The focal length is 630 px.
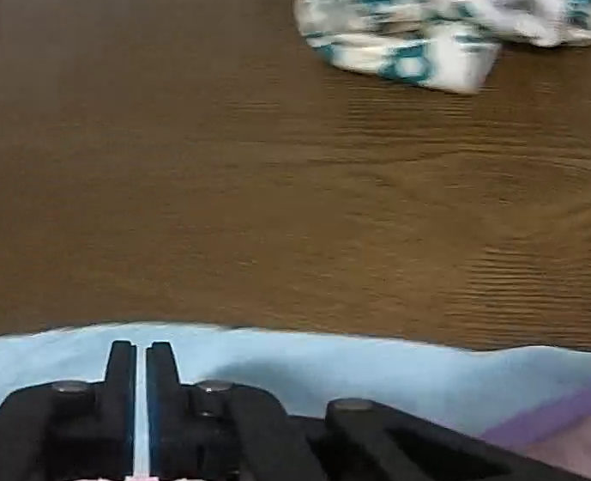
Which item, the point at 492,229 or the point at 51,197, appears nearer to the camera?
the point at 492,229

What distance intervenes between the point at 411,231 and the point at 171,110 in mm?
155

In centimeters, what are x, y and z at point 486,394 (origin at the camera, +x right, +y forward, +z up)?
(6.2, 19.3, -4.8)

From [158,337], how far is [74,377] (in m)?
0.033

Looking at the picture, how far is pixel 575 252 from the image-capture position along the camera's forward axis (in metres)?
0.228

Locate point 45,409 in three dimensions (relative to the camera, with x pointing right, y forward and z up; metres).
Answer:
(-0.034, 0.084, -0.024)

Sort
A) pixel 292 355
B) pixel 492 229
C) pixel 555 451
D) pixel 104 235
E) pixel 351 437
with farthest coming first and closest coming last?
pixel 104 235
pixel 492 229
pixel 292 355
pixel 555 451
pixel 351 437

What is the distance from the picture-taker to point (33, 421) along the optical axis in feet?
0.262

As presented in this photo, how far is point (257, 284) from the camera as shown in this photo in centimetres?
24.5

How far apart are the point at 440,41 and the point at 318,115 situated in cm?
7.1

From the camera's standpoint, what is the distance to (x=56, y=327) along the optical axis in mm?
246

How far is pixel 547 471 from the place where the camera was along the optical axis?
2.84 inches

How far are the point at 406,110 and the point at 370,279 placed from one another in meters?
0.100

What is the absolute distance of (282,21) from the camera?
1.236 feet

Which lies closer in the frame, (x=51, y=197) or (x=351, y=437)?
(x=351, y=437)

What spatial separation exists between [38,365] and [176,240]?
0.080 m

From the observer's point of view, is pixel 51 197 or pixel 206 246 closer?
pixel 206 246

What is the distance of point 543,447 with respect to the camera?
17.9cm

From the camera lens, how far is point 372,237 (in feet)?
0.826

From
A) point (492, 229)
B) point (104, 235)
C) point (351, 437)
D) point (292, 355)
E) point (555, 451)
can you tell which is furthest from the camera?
point (104, 235)

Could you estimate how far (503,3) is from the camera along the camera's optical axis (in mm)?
294

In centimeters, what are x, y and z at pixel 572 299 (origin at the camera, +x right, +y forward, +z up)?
(10.0, 21.5, -2.2)

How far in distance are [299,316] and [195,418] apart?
13.7 cm
